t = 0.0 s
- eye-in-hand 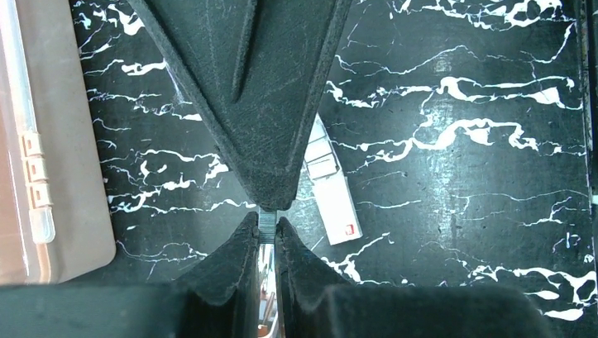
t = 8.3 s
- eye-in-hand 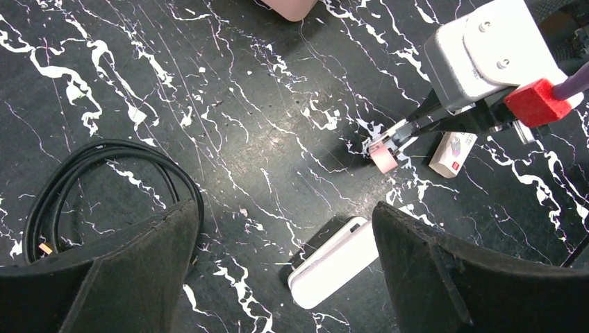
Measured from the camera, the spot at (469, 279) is 2.7 inches away.
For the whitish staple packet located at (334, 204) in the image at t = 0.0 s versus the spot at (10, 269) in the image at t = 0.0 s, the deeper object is the whitish staple packet located at (334, 204) in the image at t = 0.0 s.
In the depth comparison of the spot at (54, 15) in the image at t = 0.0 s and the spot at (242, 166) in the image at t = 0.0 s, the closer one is the spot at (242, 166) in the image at t = 0.0 s.
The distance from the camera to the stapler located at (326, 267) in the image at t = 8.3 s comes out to 10.7 inches.
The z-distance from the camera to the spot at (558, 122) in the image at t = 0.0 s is 12.3 inches.
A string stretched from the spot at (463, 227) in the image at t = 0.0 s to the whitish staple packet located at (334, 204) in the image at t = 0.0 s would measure 4.4 inches.
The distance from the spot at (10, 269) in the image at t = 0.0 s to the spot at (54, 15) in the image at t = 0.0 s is 10.3 inches.
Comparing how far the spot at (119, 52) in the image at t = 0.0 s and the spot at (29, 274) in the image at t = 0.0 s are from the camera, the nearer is the spot at (29, 274) in the image at t = 0.0 s.
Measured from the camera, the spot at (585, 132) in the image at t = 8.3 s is 15.1 inches away.
